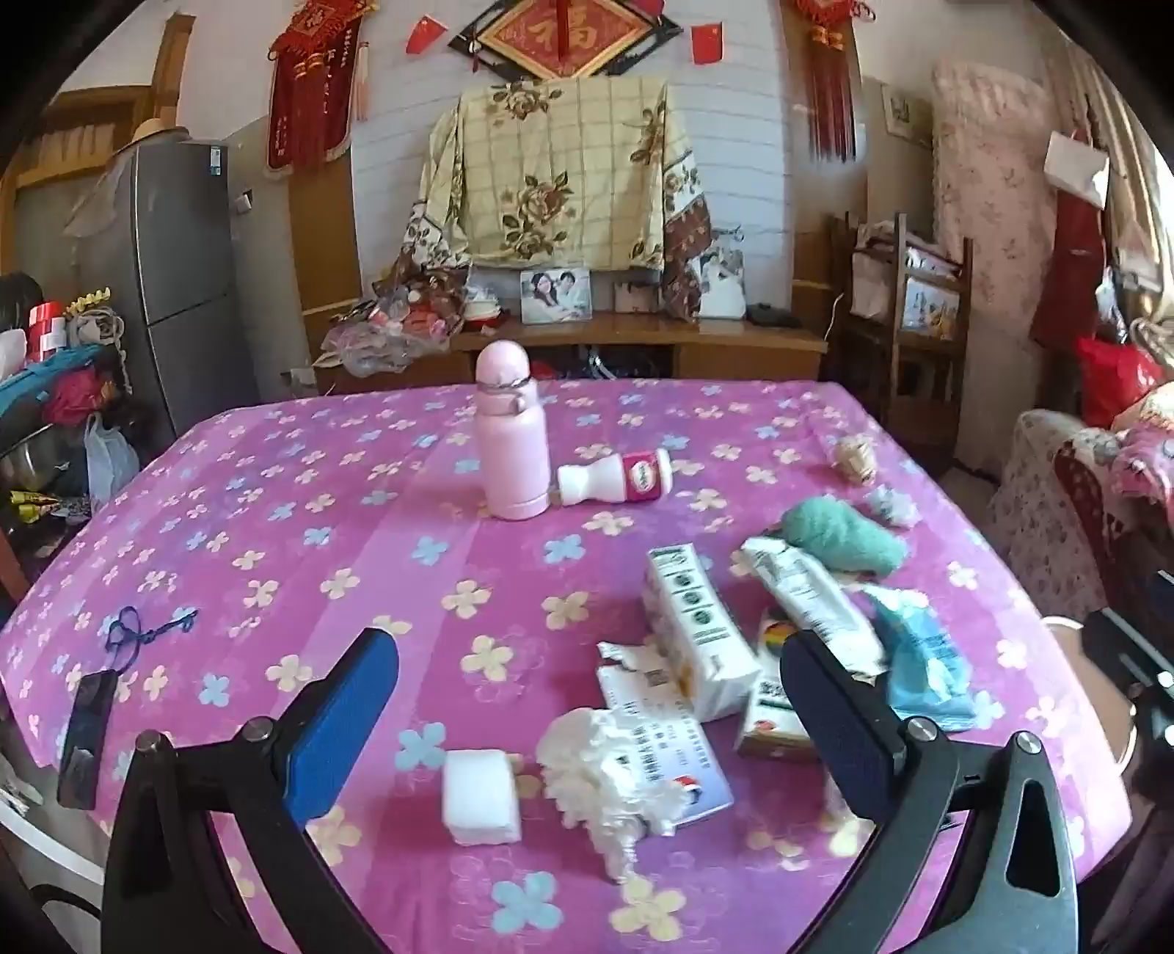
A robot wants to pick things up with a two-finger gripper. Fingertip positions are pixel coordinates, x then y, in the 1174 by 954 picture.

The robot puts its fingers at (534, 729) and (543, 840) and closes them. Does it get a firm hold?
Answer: No

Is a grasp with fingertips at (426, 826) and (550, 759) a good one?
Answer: Yes

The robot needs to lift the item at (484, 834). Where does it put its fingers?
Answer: [[431, 853], [539, 751]]

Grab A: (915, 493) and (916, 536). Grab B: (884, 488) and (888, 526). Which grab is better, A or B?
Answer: B

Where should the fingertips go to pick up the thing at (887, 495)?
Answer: [[878, 481], [890, 535]]

